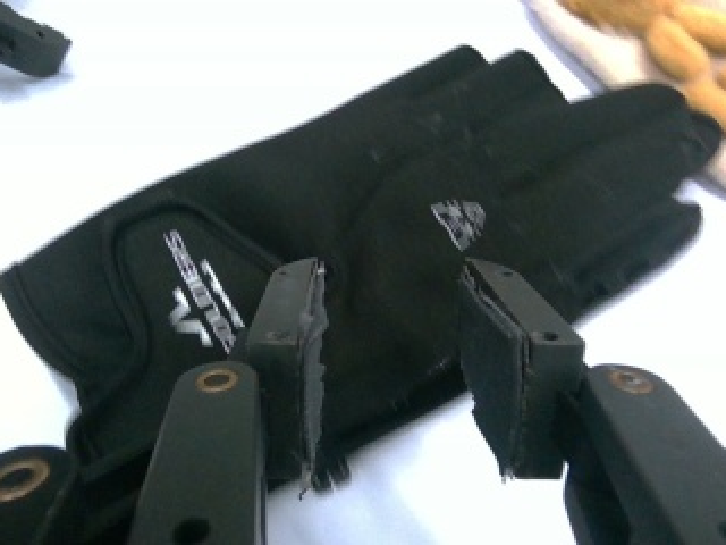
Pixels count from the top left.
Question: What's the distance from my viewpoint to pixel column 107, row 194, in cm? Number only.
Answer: 19.0

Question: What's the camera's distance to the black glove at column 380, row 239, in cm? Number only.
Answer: 17.2

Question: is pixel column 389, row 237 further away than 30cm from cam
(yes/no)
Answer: no

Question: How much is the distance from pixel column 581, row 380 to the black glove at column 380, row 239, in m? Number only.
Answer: 0.107

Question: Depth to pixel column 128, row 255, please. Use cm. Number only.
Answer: 16.5

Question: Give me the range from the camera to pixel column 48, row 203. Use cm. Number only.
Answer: 18.8

